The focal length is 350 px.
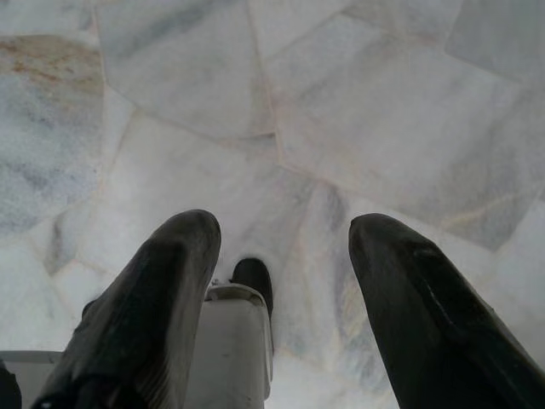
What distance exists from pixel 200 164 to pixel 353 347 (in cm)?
44.9

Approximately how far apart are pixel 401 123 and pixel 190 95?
16.47 inches

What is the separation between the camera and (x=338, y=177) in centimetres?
65.5

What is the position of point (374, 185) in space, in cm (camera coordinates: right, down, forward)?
(19.7, -3.1, 65.2)

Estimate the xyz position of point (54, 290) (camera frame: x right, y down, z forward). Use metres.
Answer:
(-0.418, 0.172, 0.656)

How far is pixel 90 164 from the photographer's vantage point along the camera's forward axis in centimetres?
67.1

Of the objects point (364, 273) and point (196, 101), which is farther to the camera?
point (196, 101)

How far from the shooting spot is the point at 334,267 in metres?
0.64

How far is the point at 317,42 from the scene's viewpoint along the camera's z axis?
2.224 feet

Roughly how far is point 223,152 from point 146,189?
0.17 meters

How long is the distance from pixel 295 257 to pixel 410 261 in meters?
0.58

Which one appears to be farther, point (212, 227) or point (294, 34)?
point (294, 34)

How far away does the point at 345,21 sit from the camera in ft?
2.23

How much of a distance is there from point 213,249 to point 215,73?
64.6cm

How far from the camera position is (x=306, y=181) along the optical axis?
0.66 metres

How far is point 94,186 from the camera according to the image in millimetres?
668

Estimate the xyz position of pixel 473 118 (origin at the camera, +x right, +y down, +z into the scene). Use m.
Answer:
(0.392, -0.161, 0.658)

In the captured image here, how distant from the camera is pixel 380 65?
67.2 centimetres

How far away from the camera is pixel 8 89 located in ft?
2.27

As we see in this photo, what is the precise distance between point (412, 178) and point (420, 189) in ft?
0.08

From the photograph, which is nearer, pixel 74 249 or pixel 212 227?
pixel 212 227
